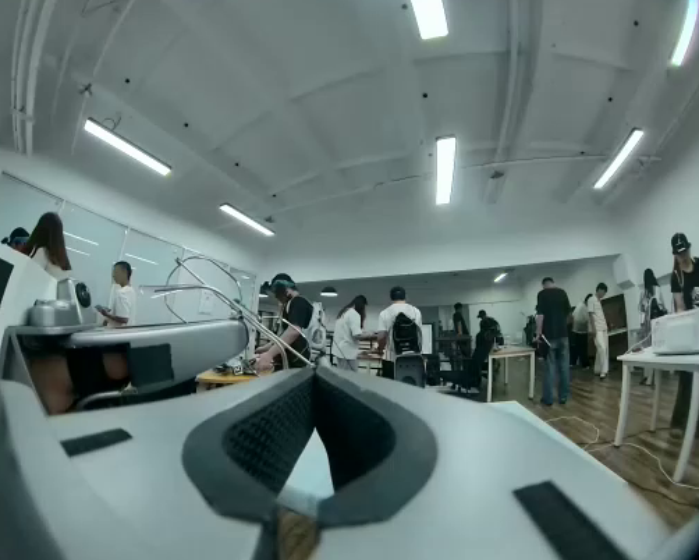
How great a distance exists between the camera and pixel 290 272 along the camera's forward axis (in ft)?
15.330

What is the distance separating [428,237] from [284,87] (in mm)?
3274

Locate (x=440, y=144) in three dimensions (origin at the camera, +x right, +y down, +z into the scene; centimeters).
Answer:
(90.4, -125.9, 173.7)

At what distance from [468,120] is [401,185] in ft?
5.183

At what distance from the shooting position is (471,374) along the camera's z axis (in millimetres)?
2705

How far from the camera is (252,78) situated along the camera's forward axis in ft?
5.294

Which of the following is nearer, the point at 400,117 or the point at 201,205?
the point at 400,117

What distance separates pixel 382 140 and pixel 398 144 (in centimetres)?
25.4

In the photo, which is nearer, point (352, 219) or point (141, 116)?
point (141, 116)

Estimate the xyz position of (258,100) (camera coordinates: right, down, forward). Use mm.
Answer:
(-1045, -2205, 1911)

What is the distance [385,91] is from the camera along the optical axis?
1918 mm

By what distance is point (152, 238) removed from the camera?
2529 mm

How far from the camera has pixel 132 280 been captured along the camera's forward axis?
2.214 meters

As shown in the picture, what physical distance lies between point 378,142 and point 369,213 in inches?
66.33

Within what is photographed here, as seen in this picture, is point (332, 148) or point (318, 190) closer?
point (332, 148)

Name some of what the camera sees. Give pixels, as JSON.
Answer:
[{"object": "glasses", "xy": [210, 283]}]

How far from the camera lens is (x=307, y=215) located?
15.136ft

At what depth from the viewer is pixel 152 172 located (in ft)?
7.894
